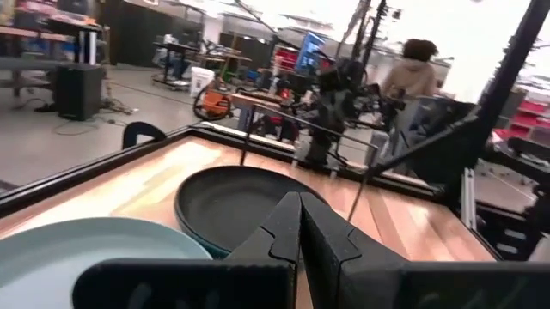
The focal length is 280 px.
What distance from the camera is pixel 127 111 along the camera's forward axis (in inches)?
141.30

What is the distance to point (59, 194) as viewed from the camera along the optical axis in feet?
1.312

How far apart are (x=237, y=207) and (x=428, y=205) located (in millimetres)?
548

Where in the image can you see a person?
[412, 73]

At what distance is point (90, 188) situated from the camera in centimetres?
43.1

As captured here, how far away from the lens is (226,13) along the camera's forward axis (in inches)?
182.05

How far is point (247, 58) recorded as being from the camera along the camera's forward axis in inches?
183.65

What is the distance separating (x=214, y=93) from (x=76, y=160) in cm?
232.3

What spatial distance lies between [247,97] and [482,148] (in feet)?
4.475

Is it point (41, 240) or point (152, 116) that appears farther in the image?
point (152, 116)

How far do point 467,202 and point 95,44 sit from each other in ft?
14.181

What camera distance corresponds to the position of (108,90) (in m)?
3.896

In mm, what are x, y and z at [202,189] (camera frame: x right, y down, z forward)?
(-98, 43, 367)

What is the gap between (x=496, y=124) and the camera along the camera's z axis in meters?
0.670

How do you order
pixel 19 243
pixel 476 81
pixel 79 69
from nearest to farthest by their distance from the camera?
1. pixel 19 243
2. pixel 79 69
3. pixel 476 81

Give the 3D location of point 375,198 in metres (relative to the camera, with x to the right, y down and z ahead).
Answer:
(0.236, 0.100, 0.660)

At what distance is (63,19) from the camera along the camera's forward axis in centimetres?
320.7

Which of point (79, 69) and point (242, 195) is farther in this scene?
point (79, 69)
